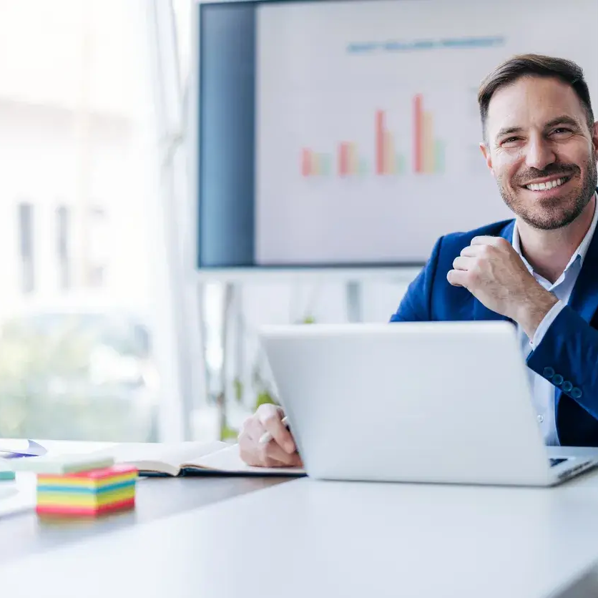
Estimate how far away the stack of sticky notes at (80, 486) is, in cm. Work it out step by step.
Endpoints: (35, 486), (135, 486)
True size ≈ 11.0 cm
Apparent size = 135 - 35 = 100 px
Focal length ≈ 980 px
Distance from the camera = focal length × true size / apparent size = 980 × 11.0 / 100 = 107.8 cm
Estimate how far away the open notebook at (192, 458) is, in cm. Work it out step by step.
Endpoints: (105, 449), (305, 474)
True size ≈ 29.0 cm
Apparent size = √((305 - 105)² + (474 - 449)²) = 202 px
Distance from the camera = focal length × true size / apparent size = 980 × 29.0 / 202 = 140.7 cm
